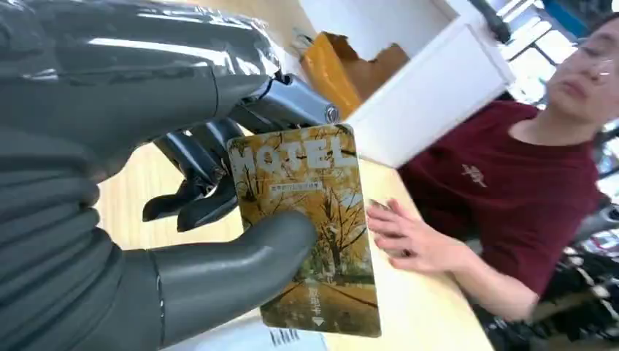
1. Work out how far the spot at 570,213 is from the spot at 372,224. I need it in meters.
0.377
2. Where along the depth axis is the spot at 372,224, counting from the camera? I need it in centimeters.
41.8
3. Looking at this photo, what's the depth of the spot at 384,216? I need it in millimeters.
425
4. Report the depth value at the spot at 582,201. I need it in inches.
20.9
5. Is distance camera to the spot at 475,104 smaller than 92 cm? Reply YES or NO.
YES.
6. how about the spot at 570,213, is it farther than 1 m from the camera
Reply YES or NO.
NO.
